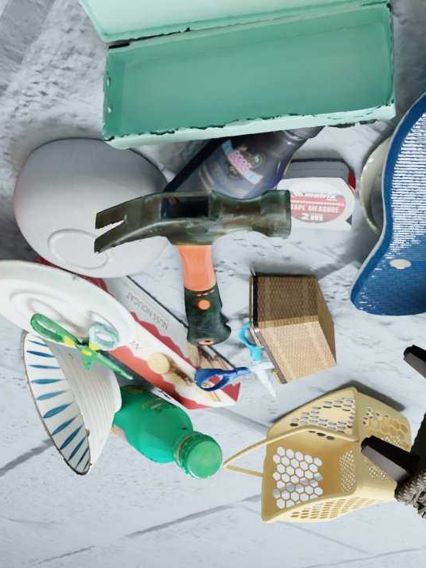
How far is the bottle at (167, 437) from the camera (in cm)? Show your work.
Edges: (120, 409), (221, 464)
Real span ≈ 13.2 cm
Apparent span = √((221 − 120)² + (464 − 409)²) = 115 px
Focal length ≈ 720 px
Depth = focal length × real span / apparent span = 720 × 13.2 / 115 = 82.6 cm
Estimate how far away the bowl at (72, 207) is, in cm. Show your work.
Edges: (14, 186), (164, 186)
Real span ≈ 12.4 cm
Apparent span = 164 − 14 = 150 px
Depth = focal length × real span / apparent span = 720 × 12.4 / 150 = 59.5 cm
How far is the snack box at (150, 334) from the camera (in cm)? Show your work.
Edges: (78, 275), (234, 404)
Real span ≈ 21.5 cm
Apparent span = √((234 − 78)² + (404 − 275)²) = 202 px
Depth = focal length × real span / apparent span = 720 × 21.5 / 202 = 76.6 cm
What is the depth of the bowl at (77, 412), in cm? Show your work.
Edges: (35, 334), (84, 475)
Real span ≈ 17.3 cm
Apparent span = √((84 − 35)² + (475 − 334)²) = 149 px
Depth = focal length × real span / apparent span = 720 × 17.3 / 149 = 83.6 cm
